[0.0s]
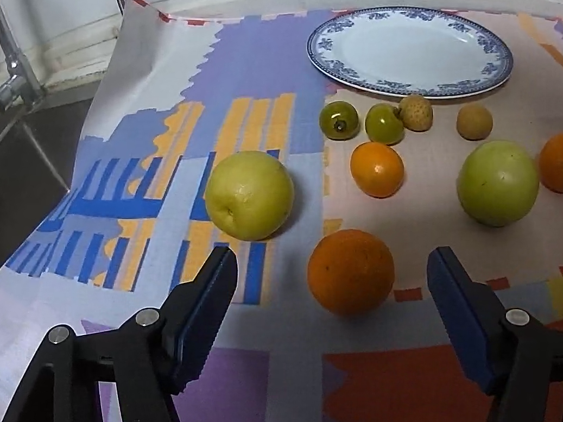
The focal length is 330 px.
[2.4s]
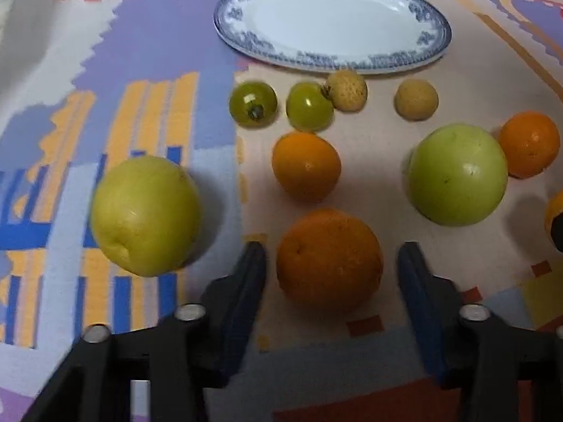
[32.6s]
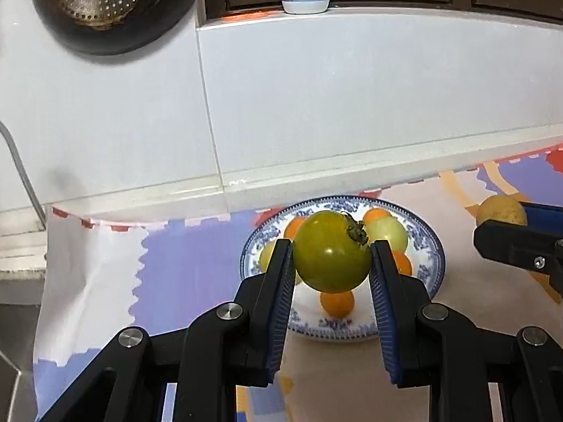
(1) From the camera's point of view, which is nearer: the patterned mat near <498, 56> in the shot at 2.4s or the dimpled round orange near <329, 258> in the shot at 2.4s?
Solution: The nearer one is the dimpled round orange.
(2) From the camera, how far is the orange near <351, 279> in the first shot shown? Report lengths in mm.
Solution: It's roughly 134 mm from the lens.
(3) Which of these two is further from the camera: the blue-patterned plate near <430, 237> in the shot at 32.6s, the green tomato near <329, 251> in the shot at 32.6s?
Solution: My answer is the blue-patterned plate.
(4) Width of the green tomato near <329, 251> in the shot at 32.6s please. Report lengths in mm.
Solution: About 26 mm.
